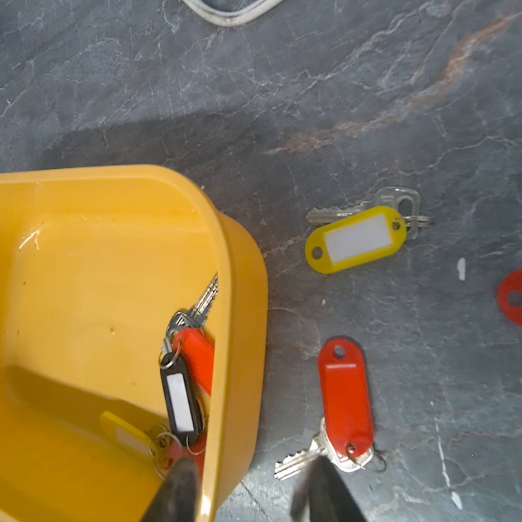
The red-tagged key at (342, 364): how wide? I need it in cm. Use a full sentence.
The red-tagged key at (342, 364) measures 2.2cm across.

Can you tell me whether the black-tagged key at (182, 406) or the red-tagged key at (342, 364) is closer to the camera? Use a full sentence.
Of the two, the black-tagged key at (182, 406) and the red-tagged key at (342, 364), the one nearest the camera is the red-tagged key.

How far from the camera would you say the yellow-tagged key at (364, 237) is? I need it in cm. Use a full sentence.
Relative to the camera, the yellow-tagged key at (364, 237) sits at a depth of 17.7cm.

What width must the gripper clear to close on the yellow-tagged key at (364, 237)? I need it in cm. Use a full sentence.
The yellow-tagged key at (364, 237) has a width of 2.2cm.

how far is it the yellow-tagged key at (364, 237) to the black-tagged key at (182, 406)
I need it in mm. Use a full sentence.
The 3D distance between the yellow-tagged key at (364, 237) and the black-tagged key at (182, 406) comes to 130mm.

